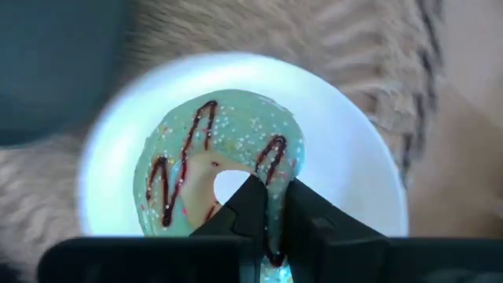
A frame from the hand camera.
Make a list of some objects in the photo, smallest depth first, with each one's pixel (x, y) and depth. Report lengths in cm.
woven beige placemat: [381, 54], 14.1 cm
white plate: [348, 163], 14.7 cm

